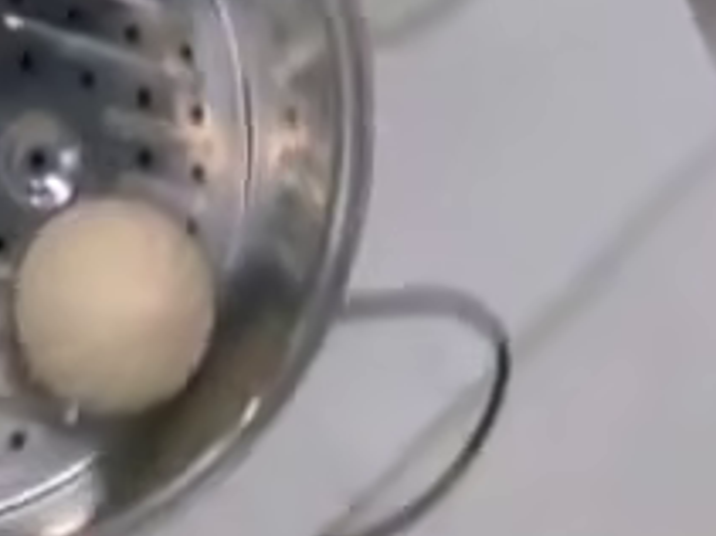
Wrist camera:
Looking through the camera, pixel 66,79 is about 0.413m away.
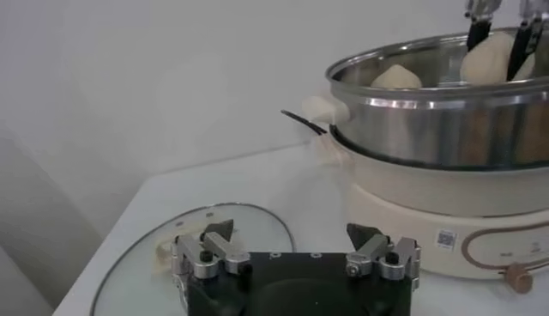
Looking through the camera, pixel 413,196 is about 0.285m away.
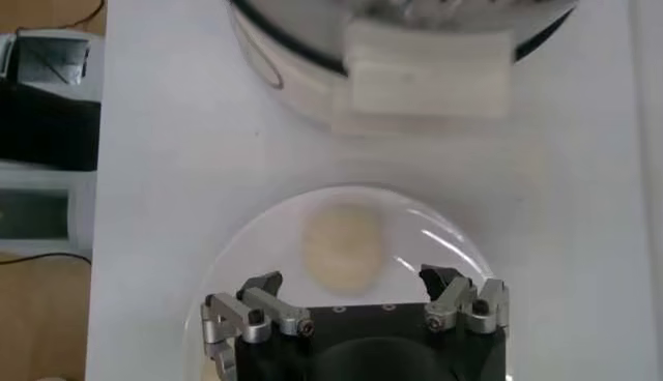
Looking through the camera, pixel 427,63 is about 0.173m away.
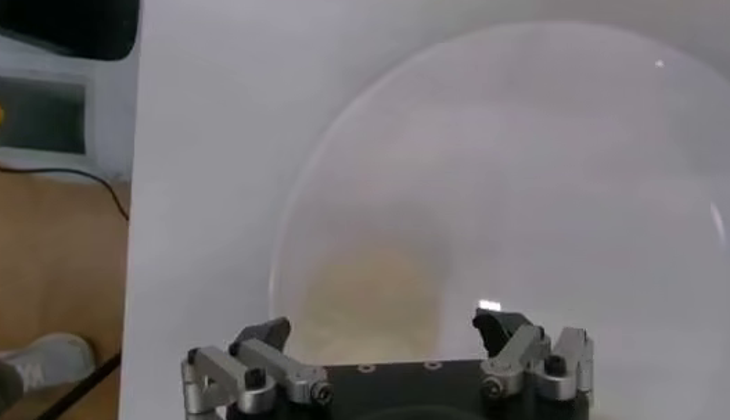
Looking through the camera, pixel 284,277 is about 0.262m away.
